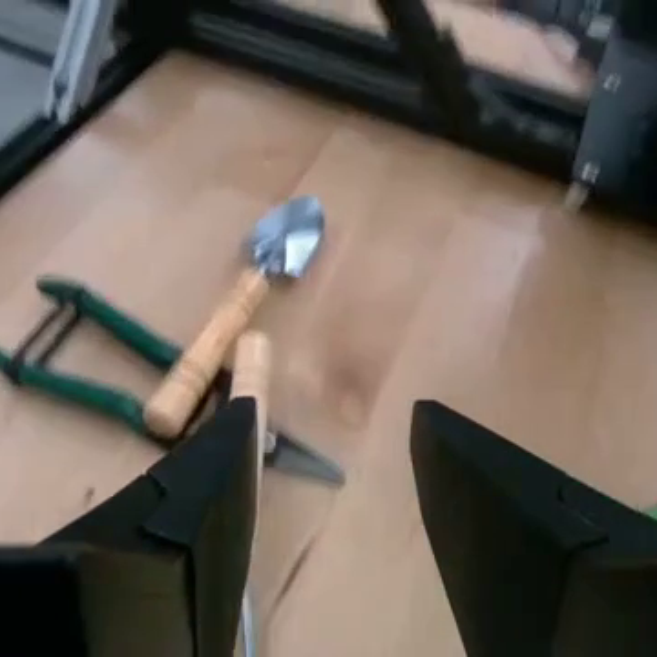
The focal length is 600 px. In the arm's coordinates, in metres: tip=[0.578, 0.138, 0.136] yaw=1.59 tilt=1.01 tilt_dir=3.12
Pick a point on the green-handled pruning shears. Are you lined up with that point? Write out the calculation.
Green-handled pruning shears: pixel (132, 333)
Going straight down, the gripper lands at: (288, 603)
Offset right in the image ≈ -0.073 m
Offset up in the image ≈ 0.107 m
Image right, in the arm's axes = (cos(yaw), sin(yaw)) = (cos(1.59), sin(1.59)) = (-0.019, 1.000)
Image up, in the arm's axes = (-sin(yaw), cos(yaw)) = (-1.000, -0.019)
Move = offset right × image right + offset up × image up = -0.073 × (-0.019, 1.000) + 0.107 × (-1.000, -0.019) = (-0.106, -0.075) m
Target = tip + move = (0.578, 0.138) + (-0.106, -0.075) = (0.472, 0.063) m
Length of the move = √((-0.106)² + (-0.075)²) = 0.130 m
Lined up (within 0.02 m)? 0.130 ≥ 0.02, so no
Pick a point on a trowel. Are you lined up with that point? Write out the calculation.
Trowel: pixel (260, 274)
Going straight down, the gripper lands at: (288, 603)
Offset right in the image ≈ -0.016 m
Offset up in the image ≈ 0.141 m
Image right, in the arm's axes = (cos(yaw), sin(yaw)) = (cos(1.59), sin(1.59)) = (-0.019, 1.000)
Image up, in the arm's axes = (-sin(yaw), cos(yaw)) = (-1.000, -0.019)
Move = offset right × image right + offset up × image up = -0.016 × (-0.019, 1.000) + 0.141 × (-1.000, -0.019) = (-0.141, -0.019) m
Target = tip + move = (0.578, 0.138) + (-0.141, -0.019) = (0.437, 0.119) m
Length of the move = √((-0.141)² + (-0.019)²) = 0.142 m
Lined up (within 0.02 m)? 0.142 ≥ 0.02, so no
